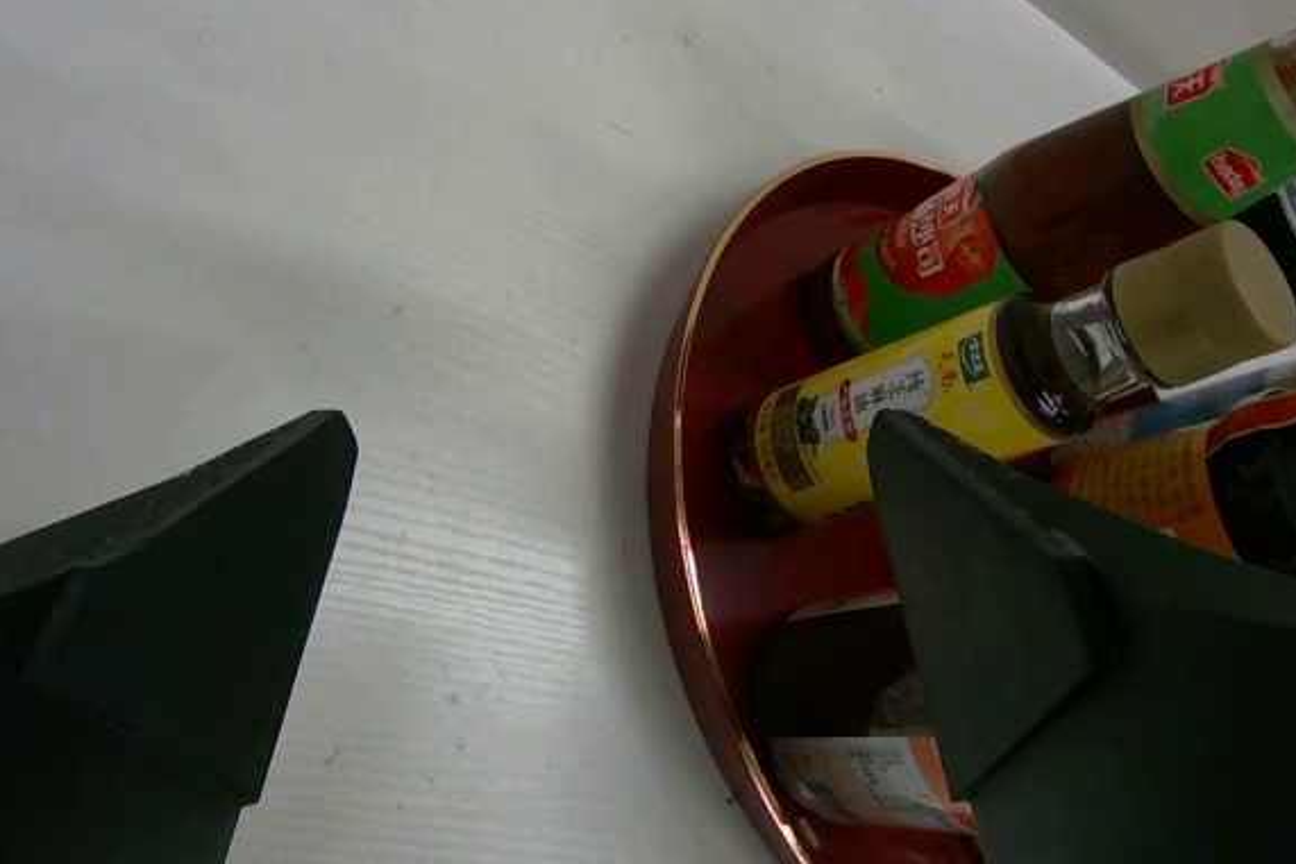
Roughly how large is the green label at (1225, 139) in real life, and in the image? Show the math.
True size ≈ 3.7 cm
Edge pixels: (1189, 73), (1258, 198)
Apparent size = √((1258 − 1189)² + (198 − 73)²) = 143 px
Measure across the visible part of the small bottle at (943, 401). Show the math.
True size ≈ 14.8 cm
Edge pixels: (738, 474), (1286, 282)
Apparent size = √((1286 − 738)² + (474 − 282)²) = 581 px
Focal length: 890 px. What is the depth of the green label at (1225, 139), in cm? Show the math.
Depth = focal length × true size / apparent size = 890 × 3.7 / 143 = 23.0 cm
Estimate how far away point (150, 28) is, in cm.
23.2
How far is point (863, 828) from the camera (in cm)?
25.7
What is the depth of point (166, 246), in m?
0.214
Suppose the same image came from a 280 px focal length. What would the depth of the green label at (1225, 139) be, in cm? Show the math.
Depth = focal length × true size / apparent size = 280 × 3.7 / 143 = 7.2 cm
